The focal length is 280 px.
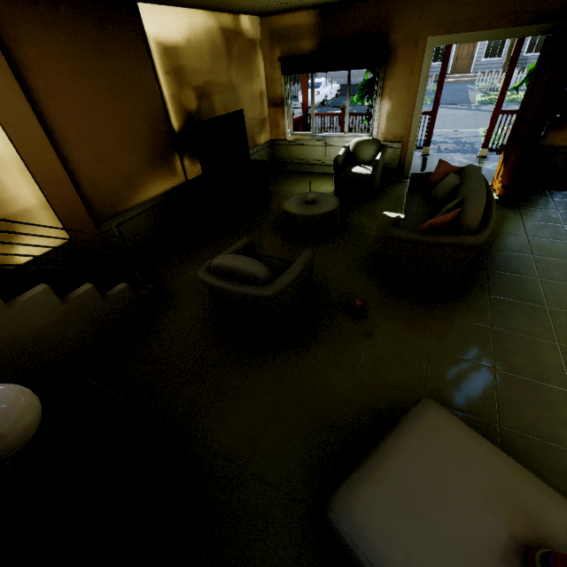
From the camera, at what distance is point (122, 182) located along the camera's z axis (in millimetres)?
3691

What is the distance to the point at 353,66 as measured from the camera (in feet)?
16.6

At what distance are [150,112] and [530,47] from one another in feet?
109

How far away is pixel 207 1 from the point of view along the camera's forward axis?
3674mm

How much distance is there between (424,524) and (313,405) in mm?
1009

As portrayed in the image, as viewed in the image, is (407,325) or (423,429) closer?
(423,429)

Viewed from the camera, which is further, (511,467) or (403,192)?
(403,192)

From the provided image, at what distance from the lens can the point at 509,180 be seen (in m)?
4.55

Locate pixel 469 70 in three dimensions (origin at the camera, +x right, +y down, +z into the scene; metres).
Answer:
(15.10, -17.25, 22.95)

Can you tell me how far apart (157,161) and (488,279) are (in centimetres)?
456

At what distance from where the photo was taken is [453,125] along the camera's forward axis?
12.0 metres

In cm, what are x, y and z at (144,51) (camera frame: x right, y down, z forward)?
(-175, -292, 358)

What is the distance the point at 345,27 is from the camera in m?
4.87

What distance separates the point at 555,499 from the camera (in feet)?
4.47

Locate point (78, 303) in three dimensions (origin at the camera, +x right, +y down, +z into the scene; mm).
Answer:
(-1844, 179, 2549)

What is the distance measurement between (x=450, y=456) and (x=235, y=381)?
161cm

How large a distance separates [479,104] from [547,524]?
19938mm

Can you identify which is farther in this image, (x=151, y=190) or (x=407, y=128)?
(x=407, y=128)

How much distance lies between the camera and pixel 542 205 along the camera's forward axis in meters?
4.49

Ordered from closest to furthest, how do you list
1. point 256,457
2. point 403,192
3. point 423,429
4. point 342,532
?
point 342,532
point 423,429
point 256,457
point 403,192

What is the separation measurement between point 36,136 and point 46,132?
0.46 ft

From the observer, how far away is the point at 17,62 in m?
2.57

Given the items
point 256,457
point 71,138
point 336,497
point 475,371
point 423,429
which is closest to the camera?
point 336,497
